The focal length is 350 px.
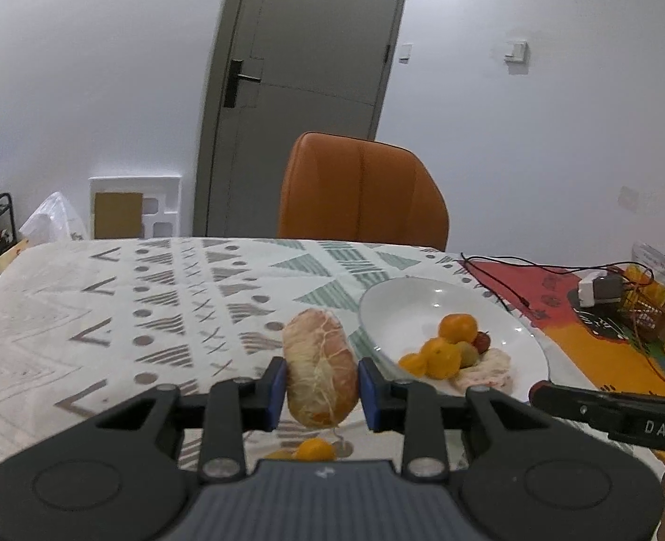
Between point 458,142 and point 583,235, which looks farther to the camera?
point 458,142

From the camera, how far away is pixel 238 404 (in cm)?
8.4

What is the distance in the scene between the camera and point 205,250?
45.1cm

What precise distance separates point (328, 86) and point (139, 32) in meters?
0.96

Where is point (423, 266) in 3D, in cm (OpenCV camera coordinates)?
(14.8, -0.7, 55.5)

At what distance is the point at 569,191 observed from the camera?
0.83 meters

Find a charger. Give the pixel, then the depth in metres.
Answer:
(600, 288), 0.557 metres

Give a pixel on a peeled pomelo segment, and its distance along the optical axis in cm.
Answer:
[319, 364], 12.8 cm

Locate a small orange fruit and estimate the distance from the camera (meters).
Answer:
(314,449), 0.196 meters

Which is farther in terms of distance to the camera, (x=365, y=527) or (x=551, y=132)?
(x=551, y=132)

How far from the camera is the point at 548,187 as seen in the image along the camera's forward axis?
2.943 ft

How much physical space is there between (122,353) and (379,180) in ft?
2.42

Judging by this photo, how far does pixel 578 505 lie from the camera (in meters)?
0.04

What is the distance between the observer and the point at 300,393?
0.12 meters

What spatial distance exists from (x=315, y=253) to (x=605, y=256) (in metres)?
0.79

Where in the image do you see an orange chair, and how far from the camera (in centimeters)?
[361, 190], 84.7 centimeters

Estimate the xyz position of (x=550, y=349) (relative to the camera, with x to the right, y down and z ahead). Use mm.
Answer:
(274, 96, 369)

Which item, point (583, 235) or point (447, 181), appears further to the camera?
point (447, 181)

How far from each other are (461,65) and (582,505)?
1.50m

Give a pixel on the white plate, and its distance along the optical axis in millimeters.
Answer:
(389, 298), 374 millimeters

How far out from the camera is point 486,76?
1.06m

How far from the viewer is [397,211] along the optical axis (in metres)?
0.89
